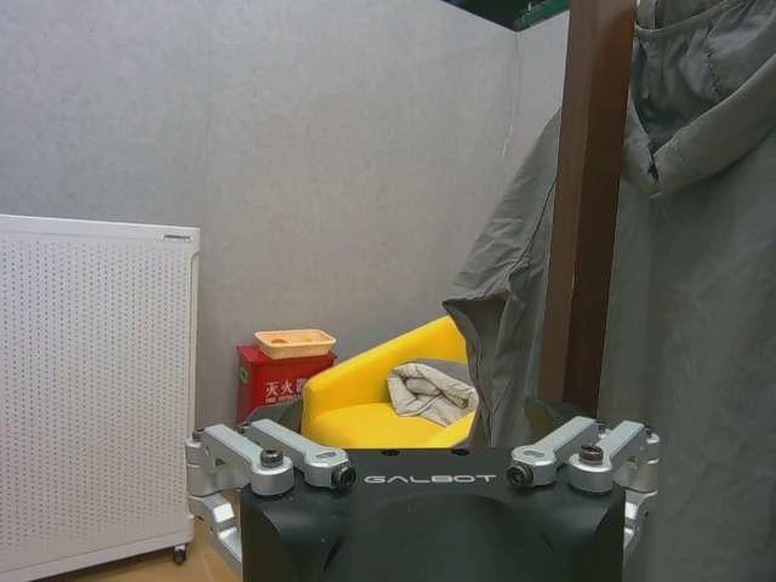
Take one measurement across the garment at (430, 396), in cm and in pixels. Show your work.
True size ≈ 18.5 cm
Edges: (425, 418), (438, 368)
Size in pixels = sqrt((438 - 425)^2 + (418 - 368)^2) = 52 px
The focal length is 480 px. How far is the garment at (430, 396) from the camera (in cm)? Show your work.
Depth = focal length * true size / size in pixels = 480 * 18.5 / 52 = 170.8 cm
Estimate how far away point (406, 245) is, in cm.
223.6
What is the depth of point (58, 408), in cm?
125.3
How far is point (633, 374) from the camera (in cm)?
40.4
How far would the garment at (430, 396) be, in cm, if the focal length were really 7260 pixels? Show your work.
Depth = focal length * true size / size in pixels = 7260 * 18.5 / 52 = 2582.9 cm
